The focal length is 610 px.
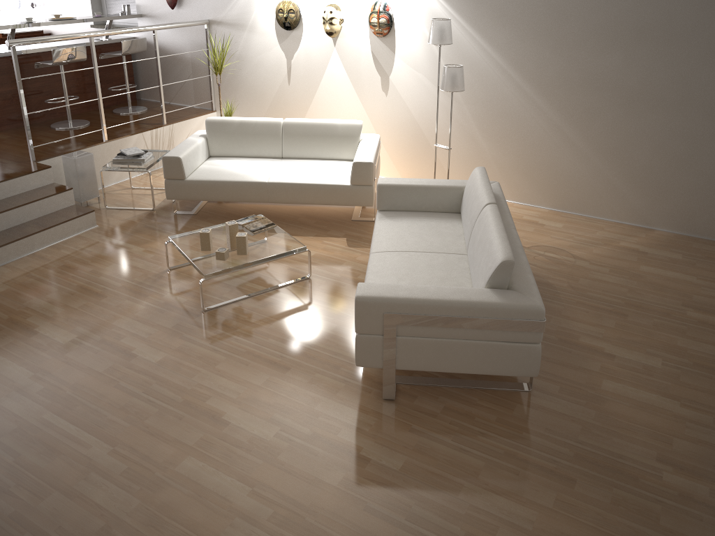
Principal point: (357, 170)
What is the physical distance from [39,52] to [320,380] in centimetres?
522

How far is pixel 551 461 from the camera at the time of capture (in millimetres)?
2694

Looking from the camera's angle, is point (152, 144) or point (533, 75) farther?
point (152, 144)

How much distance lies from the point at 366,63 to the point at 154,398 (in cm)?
383

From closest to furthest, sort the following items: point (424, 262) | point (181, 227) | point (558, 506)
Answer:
point (558, 506) → point (424, 262) → point (181, 227)

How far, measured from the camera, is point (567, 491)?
100 inches

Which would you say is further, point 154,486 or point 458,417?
point 458,417

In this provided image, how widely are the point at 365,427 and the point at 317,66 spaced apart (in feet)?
13.6

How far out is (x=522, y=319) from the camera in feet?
9.37

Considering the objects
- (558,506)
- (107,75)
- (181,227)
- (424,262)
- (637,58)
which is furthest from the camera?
(107,75)

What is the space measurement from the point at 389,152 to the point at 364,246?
1.62 metres

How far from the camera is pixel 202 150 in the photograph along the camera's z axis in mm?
5534

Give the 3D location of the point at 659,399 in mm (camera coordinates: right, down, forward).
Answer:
(1520, 1155, 3077)

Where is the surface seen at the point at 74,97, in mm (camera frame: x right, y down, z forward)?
(-3251, -837, 7020)

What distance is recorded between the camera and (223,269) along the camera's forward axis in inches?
153

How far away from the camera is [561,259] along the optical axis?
4.54m

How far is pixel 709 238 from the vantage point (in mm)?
4865

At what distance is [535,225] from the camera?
16.9ft

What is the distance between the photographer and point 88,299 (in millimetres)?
4020

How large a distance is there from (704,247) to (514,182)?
5.19 feet

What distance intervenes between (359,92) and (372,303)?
3.54 m

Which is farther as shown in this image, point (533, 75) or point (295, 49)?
point (295, 49)

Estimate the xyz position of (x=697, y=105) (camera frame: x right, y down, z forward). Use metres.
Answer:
(2.59, -0.49, 4.65)
